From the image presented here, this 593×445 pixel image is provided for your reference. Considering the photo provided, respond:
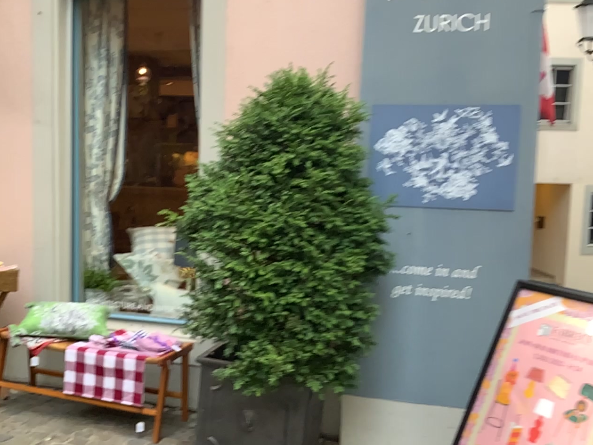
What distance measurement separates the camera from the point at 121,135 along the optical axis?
4735 millimetres

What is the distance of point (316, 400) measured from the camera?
11.1ft

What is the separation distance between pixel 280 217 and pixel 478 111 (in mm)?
1267

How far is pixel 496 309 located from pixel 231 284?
54.2 inches

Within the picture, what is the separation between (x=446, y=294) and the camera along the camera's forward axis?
371 cm

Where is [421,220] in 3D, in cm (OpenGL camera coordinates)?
(61, 1, -373)

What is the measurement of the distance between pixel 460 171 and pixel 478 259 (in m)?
0.44

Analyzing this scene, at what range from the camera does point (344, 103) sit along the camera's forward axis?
10.6 ft

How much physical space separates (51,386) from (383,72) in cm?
247

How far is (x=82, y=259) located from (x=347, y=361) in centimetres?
221

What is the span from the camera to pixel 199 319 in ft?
11.2

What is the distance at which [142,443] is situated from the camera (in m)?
3.71

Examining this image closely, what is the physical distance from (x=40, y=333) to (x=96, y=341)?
1.17 feet

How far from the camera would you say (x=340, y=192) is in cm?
314

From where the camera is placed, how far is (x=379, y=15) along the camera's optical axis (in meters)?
3.85

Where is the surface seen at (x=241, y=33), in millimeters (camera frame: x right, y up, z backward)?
(-293, 1009, -4066)

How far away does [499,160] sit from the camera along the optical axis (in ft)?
12.1

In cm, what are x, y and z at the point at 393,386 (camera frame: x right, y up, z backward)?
(49, -82, -377)
